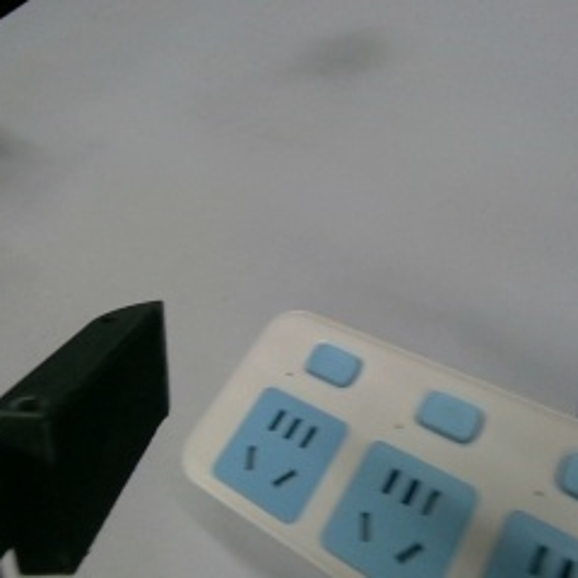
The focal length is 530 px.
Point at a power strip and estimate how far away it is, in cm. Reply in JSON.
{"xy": [413, 475], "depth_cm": 14.9}
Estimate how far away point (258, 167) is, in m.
0.29
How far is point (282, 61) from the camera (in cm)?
34.9
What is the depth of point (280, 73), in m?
0.34
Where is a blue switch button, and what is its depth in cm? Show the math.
Position in the image: (449, 415)
Opposite edges: (422, 403), (478, 431)
Span in the image = √((478 - 422)² + (431 - 403)²) = 63 px
Actual span ≈ 1.8 cm
Distance = focal length × actual span / span in the image = 530 × 1.8 / 63 = 15.1 cm
